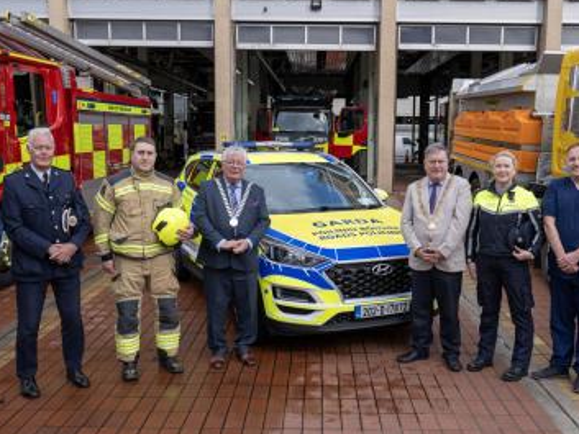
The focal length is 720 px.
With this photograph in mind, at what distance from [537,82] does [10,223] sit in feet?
24.0

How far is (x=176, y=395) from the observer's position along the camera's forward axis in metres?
5.15

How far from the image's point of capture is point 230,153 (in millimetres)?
5721

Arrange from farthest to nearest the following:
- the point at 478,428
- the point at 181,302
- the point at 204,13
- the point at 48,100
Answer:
the point at 204,13, the point at 48,100, the point at 181,302, the point at 478,428

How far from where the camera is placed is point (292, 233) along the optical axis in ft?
20.2

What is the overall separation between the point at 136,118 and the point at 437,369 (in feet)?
33.2

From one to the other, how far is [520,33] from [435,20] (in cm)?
233

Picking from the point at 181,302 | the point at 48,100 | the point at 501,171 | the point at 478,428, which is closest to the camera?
the point at 478,428

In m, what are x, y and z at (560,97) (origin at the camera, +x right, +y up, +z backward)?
(3.17, 1.40, -8.40)

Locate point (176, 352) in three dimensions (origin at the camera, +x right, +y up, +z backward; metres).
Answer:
(-0.88, -1.06, -5.64)

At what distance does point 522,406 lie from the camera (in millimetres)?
4898

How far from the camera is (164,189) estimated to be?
17.8 ft

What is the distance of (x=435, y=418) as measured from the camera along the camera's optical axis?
4700mm

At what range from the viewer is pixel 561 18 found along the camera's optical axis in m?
18.6

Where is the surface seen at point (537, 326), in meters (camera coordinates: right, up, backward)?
(2.42, -1.07, -6.97)

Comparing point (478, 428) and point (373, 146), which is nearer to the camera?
point (478, 428)

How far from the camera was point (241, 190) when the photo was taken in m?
5.76

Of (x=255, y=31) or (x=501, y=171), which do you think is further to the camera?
(x=255, y=31)

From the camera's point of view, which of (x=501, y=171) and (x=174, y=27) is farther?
(x=174, y=27)

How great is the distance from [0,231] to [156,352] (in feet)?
6.02

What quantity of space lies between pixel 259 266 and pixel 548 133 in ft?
16.9

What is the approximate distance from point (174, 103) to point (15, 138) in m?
19.9

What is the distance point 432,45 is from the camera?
63.4ft
